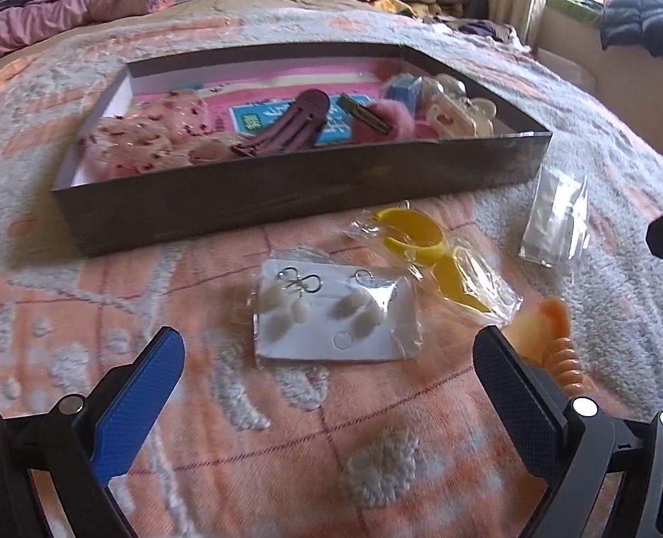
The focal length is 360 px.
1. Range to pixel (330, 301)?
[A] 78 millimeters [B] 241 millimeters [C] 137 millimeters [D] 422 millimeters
C
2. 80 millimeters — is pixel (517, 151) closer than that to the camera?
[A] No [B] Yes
A
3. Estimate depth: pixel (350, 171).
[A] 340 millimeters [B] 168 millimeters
B
